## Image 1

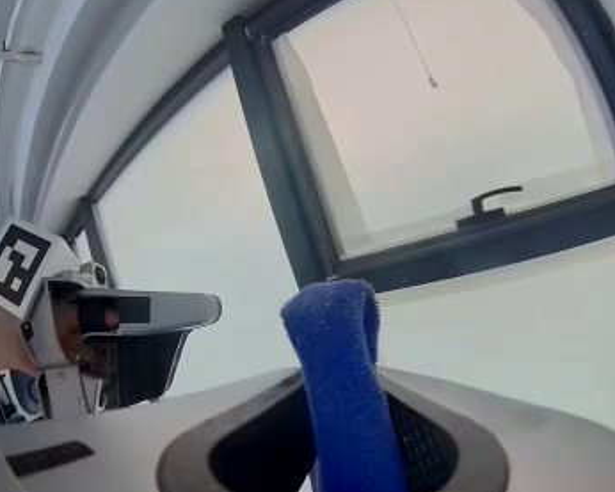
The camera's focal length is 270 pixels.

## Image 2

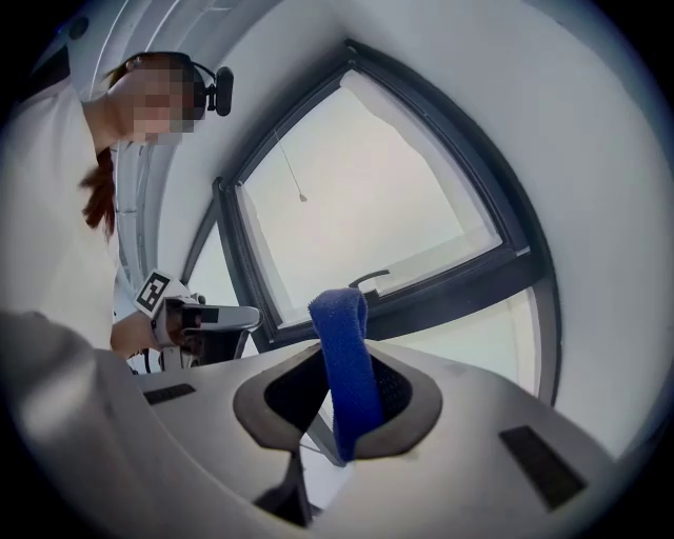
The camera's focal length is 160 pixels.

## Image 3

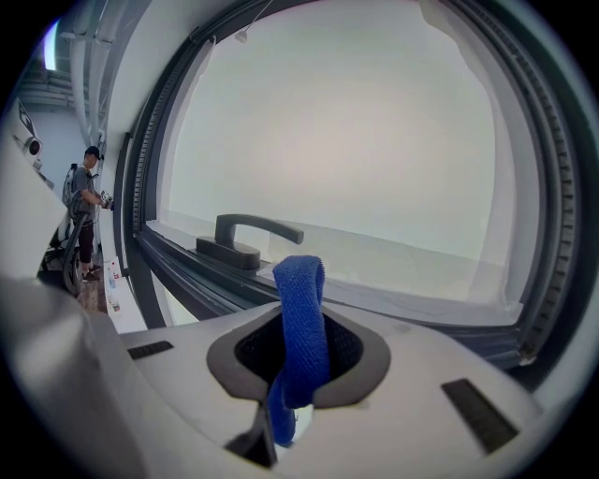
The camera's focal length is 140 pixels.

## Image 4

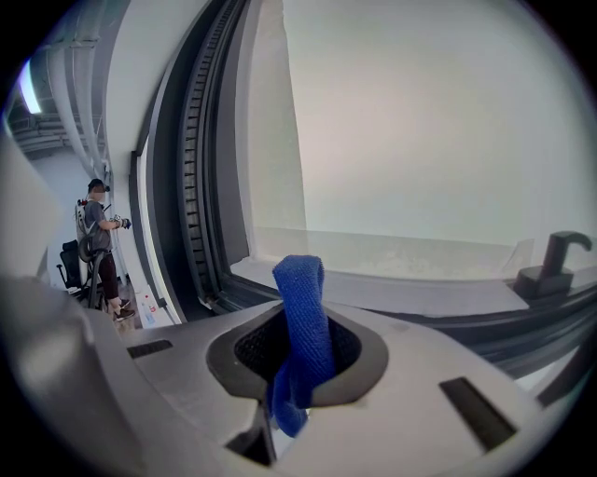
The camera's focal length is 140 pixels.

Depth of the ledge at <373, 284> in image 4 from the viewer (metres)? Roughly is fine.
The ledge at <373, 284> in image 4 sits 0.12 metres from the camera.
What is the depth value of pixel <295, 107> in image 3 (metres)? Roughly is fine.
The picture puts pixel <295, 107> in image 3 at a depth of 0.15 metres.
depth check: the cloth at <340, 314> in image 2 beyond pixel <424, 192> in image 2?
no
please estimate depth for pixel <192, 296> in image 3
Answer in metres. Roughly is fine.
The z-distance from the camera to pixel <192, 296> in image 3 is 0.14 metres.
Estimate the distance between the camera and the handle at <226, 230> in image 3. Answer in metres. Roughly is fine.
In camera coordinates, the handle at <226, 230> in image 3 has a depth of 0.17 metres.
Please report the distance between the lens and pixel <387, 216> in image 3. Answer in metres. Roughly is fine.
Pixel <387, 216> in image 3 is at a depth of 0.13 metres.
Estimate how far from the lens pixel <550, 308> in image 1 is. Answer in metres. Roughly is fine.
The estimated depth of pixel <550, 308> in image 1 from the camera is 0.50 metres.
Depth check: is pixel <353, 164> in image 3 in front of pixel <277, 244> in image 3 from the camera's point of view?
yes
